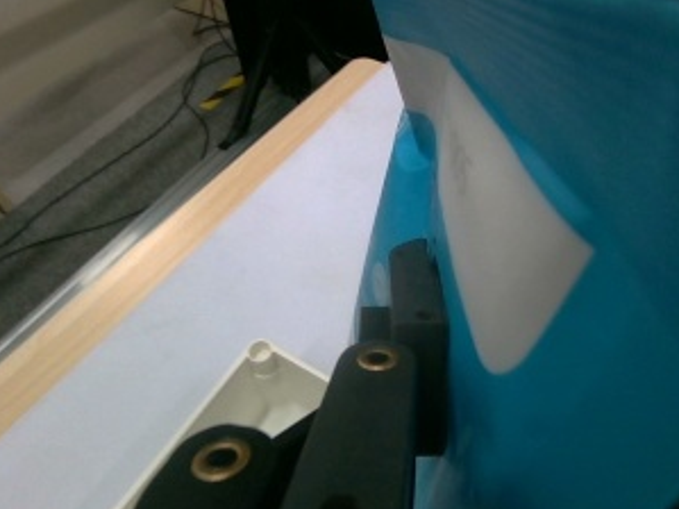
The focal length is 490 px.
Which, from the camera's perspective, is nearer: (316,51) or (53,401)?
(53,401)

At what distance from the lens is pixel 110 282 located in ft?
1.749

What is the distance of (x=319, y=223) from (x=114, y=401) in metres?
0.256

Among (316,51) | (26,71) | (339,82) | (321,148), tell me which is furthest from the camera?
(316,51)

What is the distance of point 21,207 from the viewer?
151.7cm

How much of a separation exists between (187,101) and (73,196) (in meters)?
0.533

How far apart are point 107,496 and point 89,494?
0.015 metres

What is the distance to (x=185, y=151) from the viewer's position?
1659 millimetres

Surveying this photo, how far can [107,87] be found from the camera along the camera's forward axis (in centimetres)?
186.2

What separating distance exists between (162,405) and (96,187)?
4.299 feet

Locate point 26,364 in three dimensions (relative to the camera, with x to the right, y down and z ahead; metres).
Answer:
(-0.288, 0.102, 0.483)

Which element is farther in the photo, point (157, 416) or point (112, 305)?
point (112, 305)

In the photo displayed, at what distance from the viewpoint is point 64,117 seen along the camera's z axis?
176.2cm

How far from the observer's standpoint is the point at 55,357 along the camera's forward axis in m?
0.483

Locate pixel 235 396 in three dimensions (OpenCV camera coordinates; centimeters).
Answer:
(-7.6, 10.5, 37.3)

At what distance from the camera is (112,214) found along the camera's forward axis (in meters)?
1.493

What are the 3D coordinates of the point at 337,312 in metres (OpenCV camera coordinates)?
(-0.001, 0.056, 0.479)

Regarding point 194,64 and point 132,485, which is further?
point 194,64

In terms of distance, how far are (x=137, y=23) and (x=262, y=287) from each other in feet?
5.053

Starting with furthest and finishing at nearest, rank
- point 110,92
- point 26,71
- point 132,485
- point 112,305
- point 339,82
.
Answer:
point 110,92, point 26,71, point 339,82, point 112,305, point 132,485

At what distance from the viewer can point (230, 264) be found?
1.707ft

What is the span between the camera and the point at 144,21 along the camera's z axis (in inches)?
66.82

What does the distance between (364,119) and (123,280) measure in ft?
1.149
